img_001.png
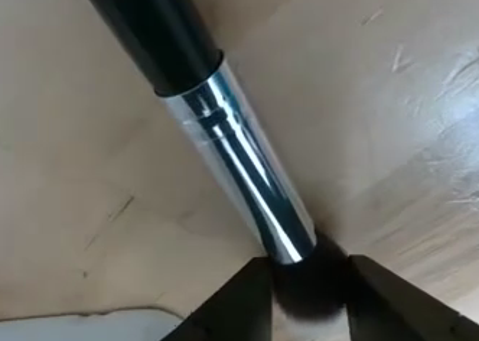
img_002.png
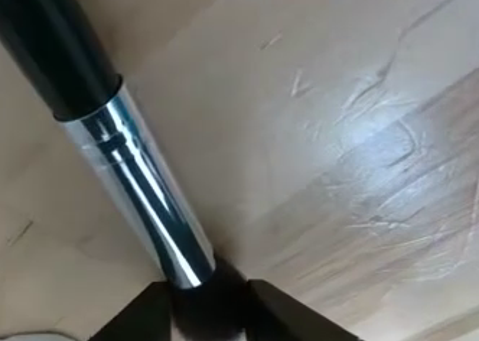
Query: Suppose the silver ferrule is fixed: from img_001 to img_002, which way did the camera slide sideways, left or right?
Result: right
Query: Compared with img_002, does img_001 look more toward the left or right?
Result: left
